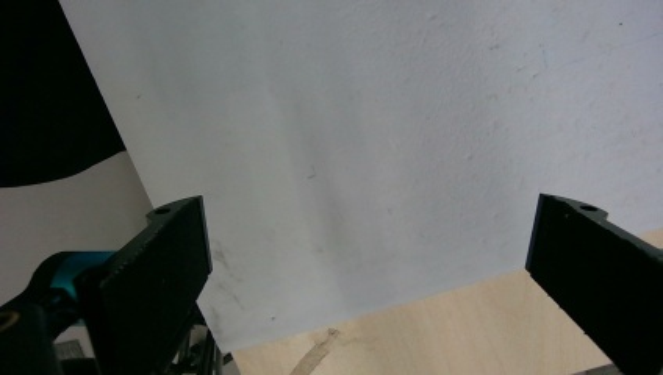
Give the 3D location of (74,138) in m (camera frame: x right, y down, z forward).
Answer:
(-0.227, -0.043, 0.298)

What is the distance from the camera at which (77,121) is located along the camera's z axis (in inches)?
11.33

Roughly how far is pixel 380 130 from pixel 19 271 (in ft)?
3.904

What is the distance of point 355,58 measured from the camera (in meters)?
0.193

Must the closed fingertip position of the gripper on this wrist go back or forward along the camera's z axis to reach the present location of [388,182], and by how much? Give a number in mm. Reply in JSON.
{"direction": "forward", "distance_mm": 99}

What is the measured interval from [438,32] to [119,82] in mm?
184

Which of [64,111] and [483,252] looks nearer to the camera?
[483,252]

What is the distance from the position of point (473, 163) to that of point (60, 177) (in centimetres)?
37.6

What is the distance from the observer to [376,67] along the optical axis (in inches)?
7.68

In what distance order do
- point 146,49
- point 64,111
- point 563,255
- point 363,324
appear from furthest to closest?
1. point 64,111
2. point 363,324
3. point 146,49
4. point 563,255

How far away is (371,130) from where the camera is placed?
0.203m

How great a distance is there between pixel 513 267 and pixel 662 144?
118 mm

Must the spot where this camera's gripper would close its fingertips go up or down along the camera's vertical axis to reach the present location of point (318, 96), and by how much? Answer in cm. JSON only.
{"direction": "up", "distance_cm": 5.9}

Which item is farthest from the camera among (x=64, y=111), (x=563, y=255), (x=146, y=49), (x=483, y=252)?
(x=64, y=111)

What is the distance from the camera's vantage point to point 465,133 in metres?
0.205

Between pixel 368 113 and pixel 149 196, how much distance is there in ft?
0.471

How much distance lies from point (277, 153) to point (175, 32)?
8.7cm

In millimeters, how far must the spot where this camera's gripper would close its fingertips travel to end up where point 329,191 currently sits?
100

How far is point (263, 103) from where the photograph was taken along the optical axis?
198mm

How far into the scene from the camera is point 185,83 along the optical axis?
0.638 ft

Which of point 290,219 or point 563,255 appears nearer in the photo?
point 563,255

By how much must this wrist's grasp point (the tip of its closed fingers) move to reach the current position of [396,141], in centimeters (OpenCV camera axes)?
(3.0, -3.4, 9.3)

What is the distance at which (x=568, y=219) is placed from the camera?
84 millimetres

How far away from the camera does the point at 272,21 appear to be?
188 mm

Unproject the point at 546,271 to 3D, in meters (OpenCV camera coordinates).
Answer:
(0.059, 0.023, 0.093)

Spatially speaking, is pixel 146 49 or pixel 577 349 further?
pixel 577 349

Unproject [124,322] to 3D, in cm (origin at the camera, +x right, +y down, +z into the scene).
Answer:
(-3.8, 2.5, 6.2)
